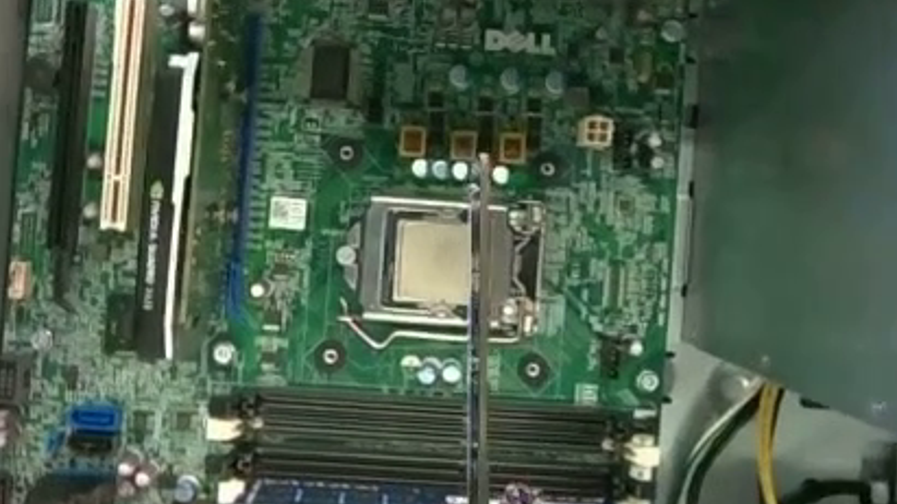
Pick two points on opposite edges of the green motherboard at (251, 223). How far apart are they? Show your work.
Actual span ~ 24.3 cm
Edges: (16, 201), (670, 263)
Span in the image = sqrt((670 - 16)**2 + (263 - 201)**2) = 657 px
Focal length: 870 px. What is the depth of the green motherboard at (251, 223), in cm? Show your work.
Distance from the camera = focal length * actual span / span in the image = 870 * 24.3 / 657 = 32.2 cm
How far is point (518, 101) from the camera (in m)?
0.324
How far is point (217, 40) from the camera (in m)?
0.257
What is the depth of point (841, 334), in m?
0.217
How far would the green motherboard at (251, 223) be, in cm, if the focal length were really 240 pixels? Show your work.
Distance from the camera = focal length * actual span / span in the image = 240 * 24.3 / 657 = 8.9 cm
